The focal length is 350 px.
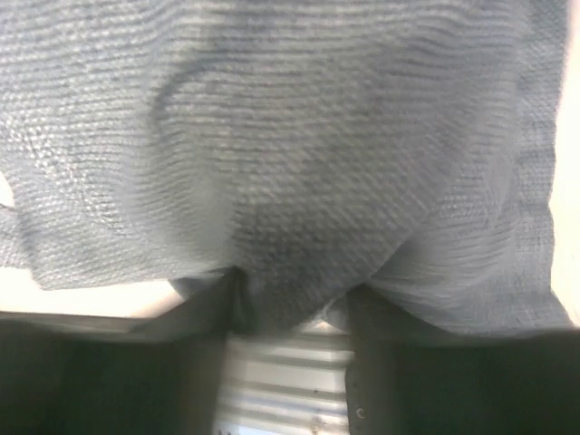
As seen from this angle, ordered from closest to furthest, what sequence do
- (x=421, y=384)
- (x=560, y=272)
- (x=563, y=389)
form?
(x=563, y=389)
(x=421, y=384)
(x=560, y=272)

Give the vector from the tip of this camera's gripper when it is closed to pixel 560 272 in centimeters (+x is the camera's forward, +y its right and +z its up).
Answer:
(8.4, 17.9, -1.7)

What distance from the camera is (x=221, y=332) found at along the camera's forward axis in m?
0.102

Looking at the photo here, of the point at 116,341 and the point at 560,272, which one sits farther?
the point at 560,272

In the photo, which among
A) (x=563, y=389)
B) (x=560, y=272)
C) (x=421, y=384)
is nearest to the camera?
(x=563, y=389)

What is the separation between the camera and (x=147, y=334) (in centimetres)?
6.6

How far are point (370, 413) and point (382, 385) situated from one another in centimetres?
2.1

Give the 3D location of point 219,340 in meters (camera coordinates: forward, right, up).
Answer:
(0.100, -0.021, -0.034)

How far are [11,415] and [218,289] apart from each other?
0.071 m

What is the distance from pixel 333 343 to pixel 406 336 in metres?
0.250

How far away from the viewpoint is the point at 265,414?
0.340 m

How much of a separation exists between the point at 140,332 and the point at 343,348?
25.7 cm

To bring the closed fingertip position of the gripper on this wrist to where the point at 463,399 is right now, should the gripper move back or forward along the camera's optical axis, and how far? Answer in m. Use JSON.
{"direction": "back", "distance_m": 0.103}

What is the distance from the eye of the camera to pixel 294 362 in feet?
1.047

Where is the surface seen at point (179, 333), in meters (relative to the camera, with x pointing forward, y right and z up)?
(0.070, -0.023, -0.022)

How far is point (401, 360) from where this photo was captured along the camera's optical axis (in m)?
0.062

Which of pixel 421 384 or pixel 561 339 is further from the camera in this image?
pixel 421 384

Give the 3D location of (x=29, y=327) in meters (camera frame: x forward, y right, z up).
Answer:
(0.034, -0.026, -0.011)

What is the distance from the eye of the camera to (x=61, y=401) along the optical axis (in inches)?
1.51

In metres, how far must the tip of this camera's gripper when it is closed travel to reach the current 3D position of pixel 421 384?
0.098

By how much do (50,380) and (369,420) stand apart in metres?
0.081

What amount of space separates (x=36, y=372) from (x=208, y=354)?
0.058 m

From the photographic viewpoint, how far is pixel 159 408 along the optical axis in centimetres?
6.2

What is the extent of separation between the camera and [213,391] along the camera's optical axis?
0.311ft

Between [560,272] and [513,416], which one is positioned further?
[560,272]

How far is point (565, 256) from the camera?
0.230 meters

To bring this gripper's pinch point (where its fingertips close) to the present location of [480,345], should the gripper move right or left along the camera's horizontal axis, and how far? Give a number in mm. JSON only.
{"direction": "right", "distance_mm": 23}
